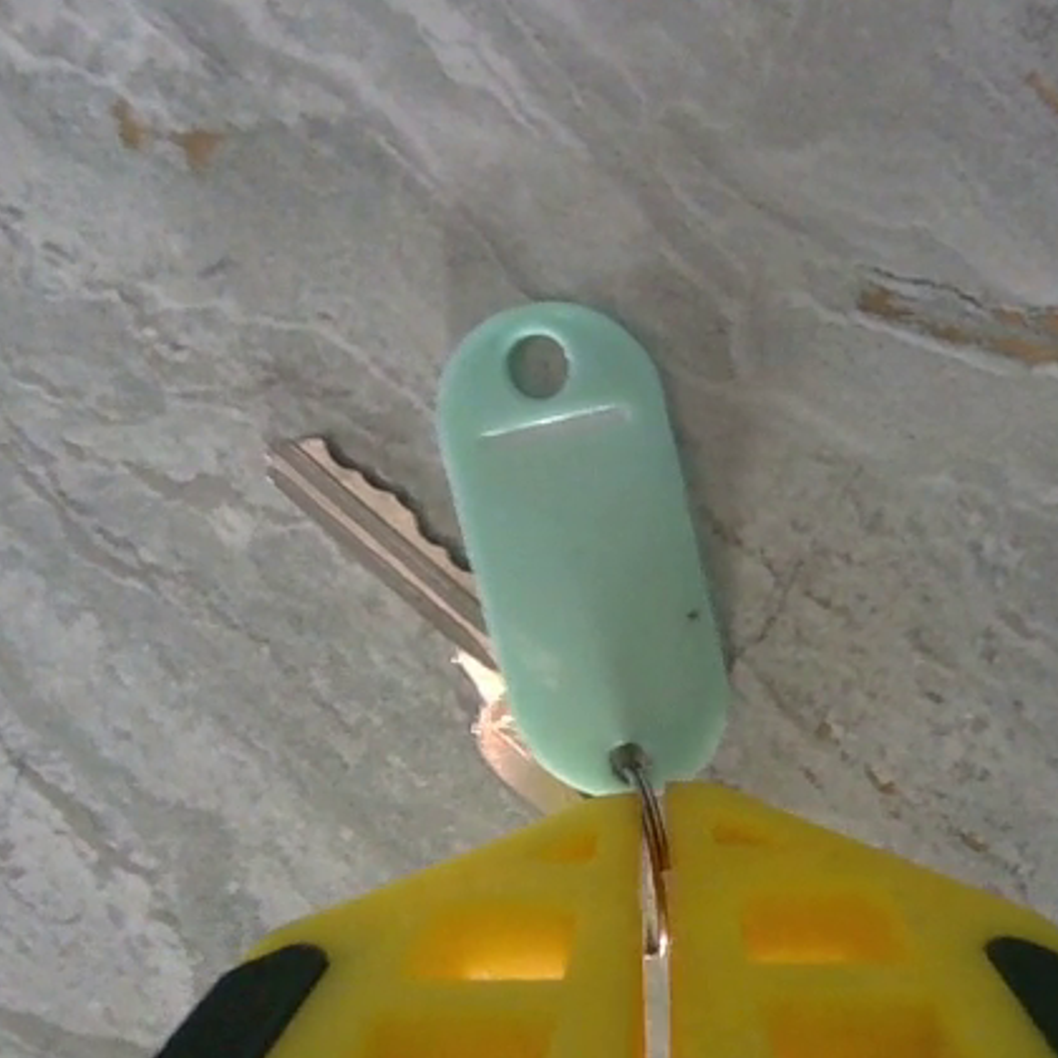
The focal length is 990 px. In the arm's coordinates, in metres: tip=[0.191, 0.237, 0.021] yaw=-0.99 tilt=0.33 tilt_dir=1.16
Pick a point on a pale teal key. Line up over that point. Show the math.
Pale teal key: pixel (550, 414)
Going straight down, the gripper lands at: (671, 795)
Offset right in the picture ≈ -0.009 m
Offset up in the picture ≈ 0.041 m
Picture right, in the arm's axes = (cos(yaw), sin(yaw)) = (cos(-0.99), sin(-0.99)) = (0.549, -0.836)
Picture up, in the arm's axes = (-sin(yaw), cos(yaw)) = (0.836, 0.549)
Move = offset right × picture right + offset up × picture up = -0.009 × (0.549, -0.836) + 0.041 × (0.836, 0.549) = (0.029, 0.030) m
New position = tip + move = (0.191, 0.237) + (0.029, 0.030) = (0.220, 0.267) m
Distance to move = √(0.029² + 0.030²) = 0.042 m
Lined up before the move (within 0.02 m)? 0.042 ≥ 0.02, so no
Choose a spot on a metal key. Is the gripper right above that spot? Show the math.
Metal key: pixel (353, 510)
Going straight down, the gripper lands at: (671, 795)
Offset right in the picture ≈ -0.032 m
Offset up in the picture ≈ 0.030 m
Picture right, in the arm's axes = (cos(yaw), sin(yaw)) = (cos(-0.99), sin(-0.99)) = (0.549, -0.836)
Picture up, in the arm's axes = (-sin(yaw), cos(yaw)) = (0.836, 0.549)
Move = offset right × picture right + offset up × picture up = -0.032 × (0.549, -0.836) + 0.030 × (0.836, 0.549) = (0.008, 0.043) m
New position = tip + move = (0.191, 0.237) + (0.008, 0.043) = (0.199, 0.280) m
Distance to move = √(0.008² + 0.043²) = 0.044 m
Lined up (within 0.02 m)? 0.044 ≥ 0.02, so no
